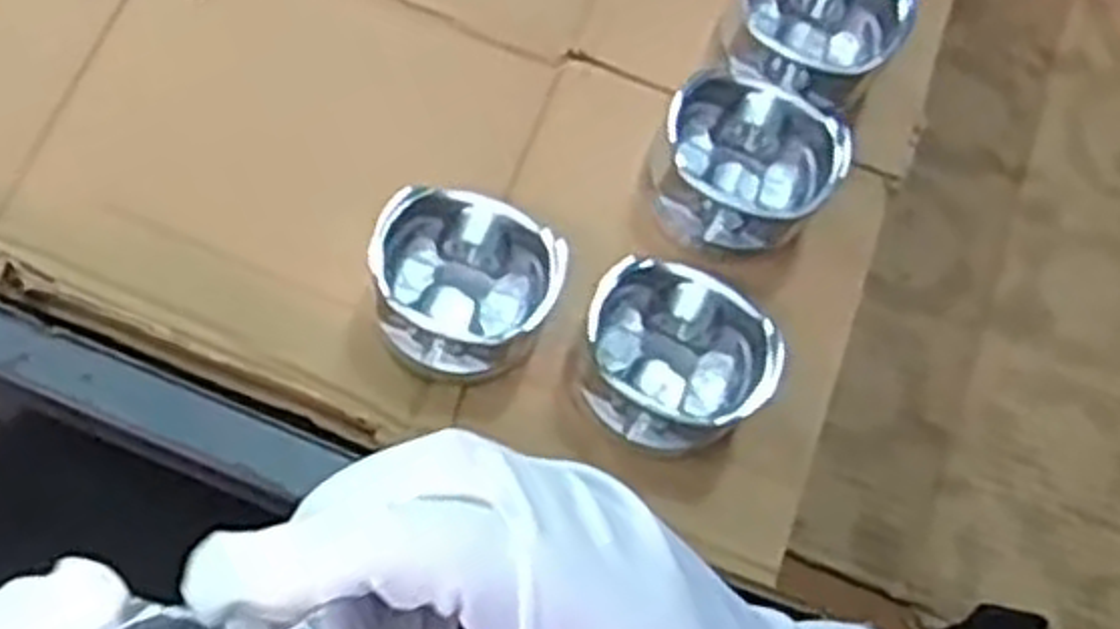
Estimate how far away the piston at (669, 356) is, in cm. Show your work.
Endpoints: (578, 356), (786, 356)
Real size ~ 8.5 cm
Size in the image = 786 - 578 = 208 px
Focal length ~ 1230 px
Depth = focal length * real size / size in the image = 1230 * 8.5 / 208 = 50.3 cm
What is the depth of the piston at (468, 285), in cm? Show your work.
Endpoints: (368, 270), (568, 270)
Real size ~ 8.4 cm
Size in the image = 568 - 368 = 200 px
Depth = focal length * real size / size in the image = 1230 * 8.4 / 200 = 51.7 cm
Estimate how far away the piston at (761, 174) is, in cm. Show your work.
Endpoints: (666, 110), (847, 176)
Real size ~ 8.4 cm
Size in the image = sqrt((847 - 666)**2 + (176 - 110)**2) = 193 px
Depth = focal length * real size / size in the image = 1230 * 8.4 / 193 = 53.5 cm
